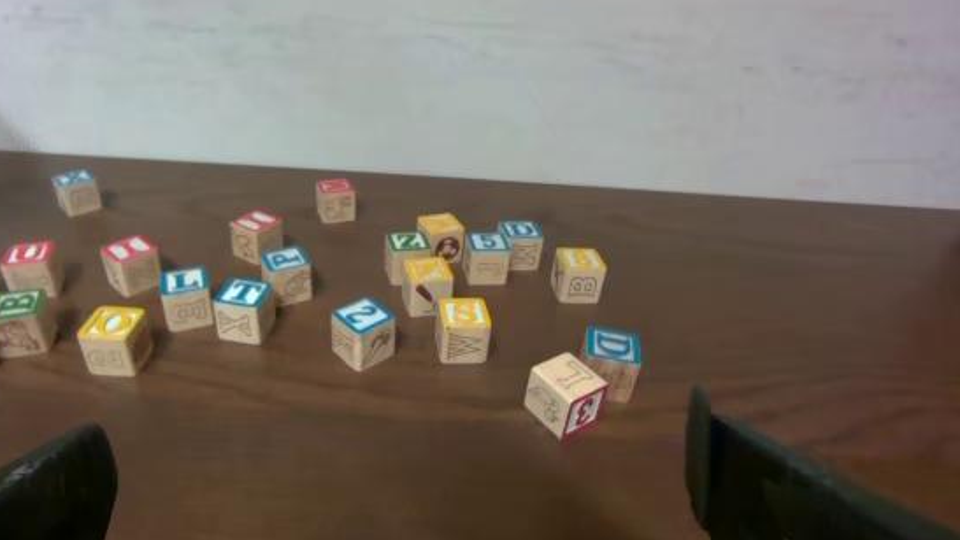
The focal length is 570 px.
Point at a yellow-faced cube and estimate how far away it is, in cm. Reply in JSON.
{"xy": [580, 263], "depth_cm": 40.7}
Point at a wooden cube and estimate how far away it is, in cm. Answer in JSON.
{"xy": [564, 400], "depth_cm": 30.0}
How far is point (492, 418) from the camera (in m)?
0.325
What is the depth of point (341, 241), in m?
0.491
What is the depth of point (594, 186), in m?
0.607
